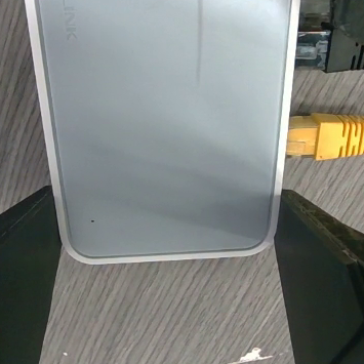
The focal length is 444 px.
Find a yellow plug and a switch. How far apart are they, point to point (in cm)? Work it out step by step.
Yellow plug: at (334, 136), depth ≈ 13.7 cm
Switch: at (165, 89), depth ≈ 11.9 cm
Difference across the image ≈ 5.3 cm
Depth difference = 13.7 − 11.9 = 1.8 cm
Straight-line distance = √(difference across the image² + depth difference²) = √(5.3² + 1.8²) = 5.6 cm
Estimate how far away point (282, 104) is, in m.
0.124
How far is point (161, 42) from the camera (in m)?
0.114
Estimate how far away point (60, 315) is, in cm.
18.1
